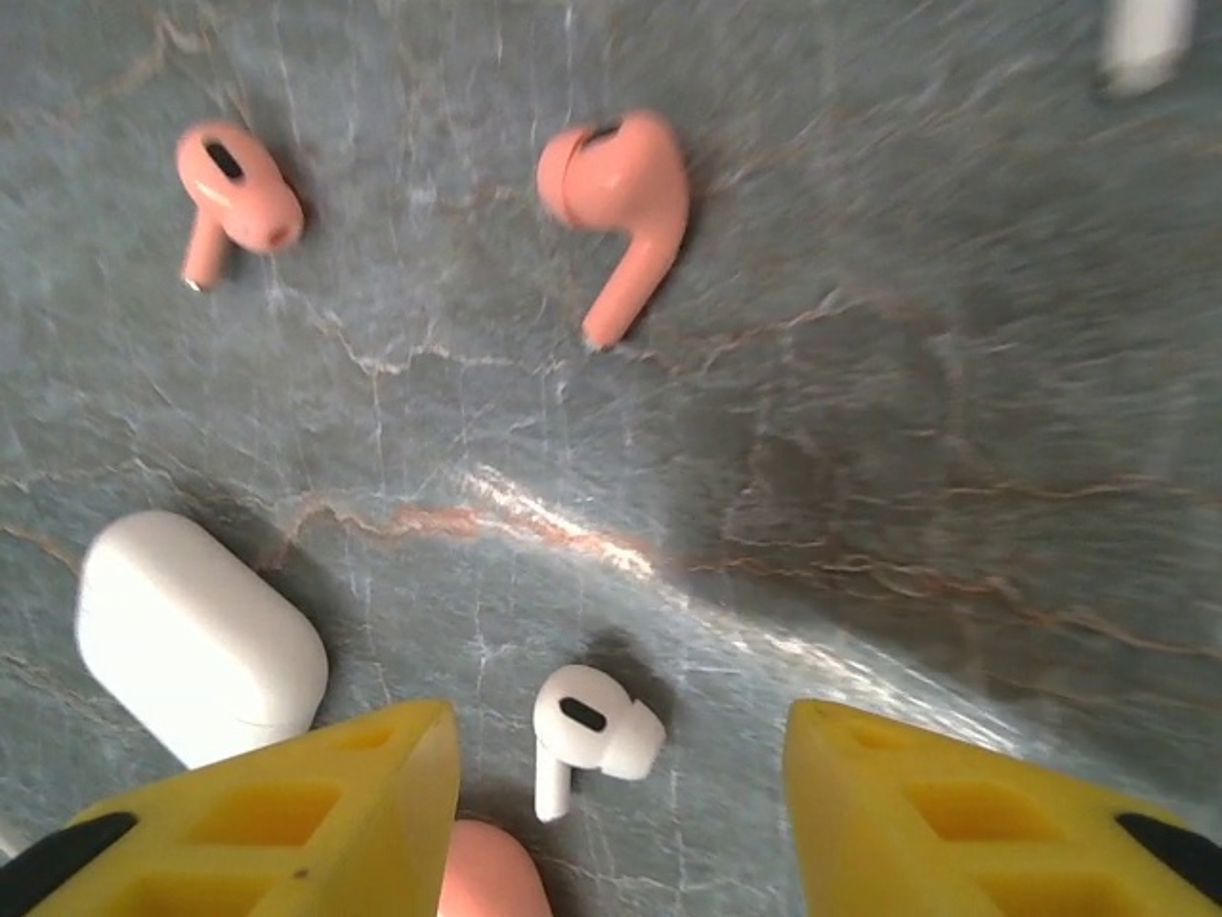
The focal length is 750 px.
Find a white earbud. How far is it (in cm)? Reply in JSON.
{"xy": [592, 736], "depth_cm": 11.8}
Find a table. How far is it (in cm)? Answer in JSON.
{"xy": [917, 478], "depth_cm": 10.2}
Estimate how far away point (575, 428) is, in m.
0.122
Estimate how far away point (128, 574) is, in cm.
14.8
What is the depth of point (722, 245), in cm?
10.6
